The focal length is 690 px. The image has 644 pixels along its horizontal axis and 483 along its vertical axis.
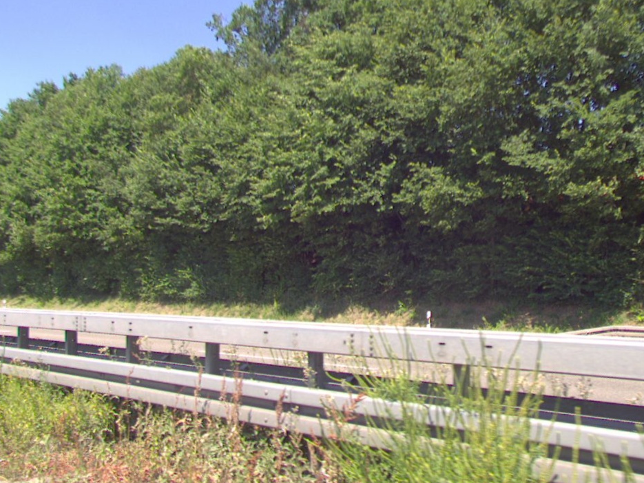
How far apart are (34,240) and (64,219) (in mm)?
5600

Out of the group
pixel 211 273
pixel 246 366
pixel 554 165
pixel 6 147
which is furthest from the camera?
pixel 6 147

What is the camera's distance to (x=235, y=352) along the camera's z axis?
6.39 meters

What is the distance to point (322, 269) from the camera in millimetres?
36766

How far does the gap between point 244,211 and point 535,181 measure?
1589 cm

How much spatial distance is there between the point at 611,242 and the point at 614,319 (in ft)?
10.1

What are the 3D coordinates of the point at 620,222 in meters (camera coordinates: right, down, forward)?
(11.66, -0.72, 26.22)

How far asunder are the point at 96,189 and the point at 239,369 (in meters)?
39.7

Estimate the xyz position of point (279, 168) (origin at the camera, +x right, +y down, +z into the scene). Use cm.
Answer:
(-231, -394, 3886)

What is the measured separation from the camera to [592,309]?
86.1ft

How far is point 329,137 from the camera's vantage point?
32717 millimetres

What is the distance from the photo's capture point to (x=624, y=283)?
2517 cm

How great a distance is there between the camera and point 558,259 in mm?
26364

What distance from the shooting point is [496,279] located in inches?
1132

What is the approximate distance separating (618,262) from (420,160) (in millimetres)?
9254

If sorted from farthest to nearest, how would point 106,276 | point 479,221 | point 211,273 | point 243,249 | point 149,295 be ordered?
point 106,276 > point 149,295 > point 211,273 > point 243,249 > point 479,221

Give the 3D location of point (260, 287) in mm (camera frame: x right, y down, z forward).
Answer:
(-3577, 2627, 40348)

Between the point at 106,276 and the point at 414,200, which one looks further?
the point at 106,276

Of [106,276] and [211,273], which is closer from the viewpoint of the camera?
[211,273]

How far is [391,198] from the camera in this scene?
32022mm

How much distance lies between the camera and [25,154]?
5789 centimetres

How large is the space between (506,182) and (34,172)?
141ft
